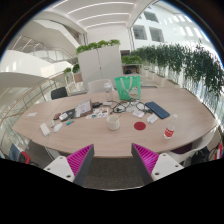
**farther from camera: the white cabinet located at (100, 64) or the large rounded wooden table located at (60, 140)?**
The white cabinet

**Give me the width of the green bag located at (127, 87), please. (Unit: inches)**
~9.6 in

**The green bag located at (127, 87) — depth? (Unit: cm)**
~86.4 cm

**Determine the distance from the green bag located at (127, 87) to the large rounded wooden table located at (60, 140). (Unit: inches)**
~31.1 in

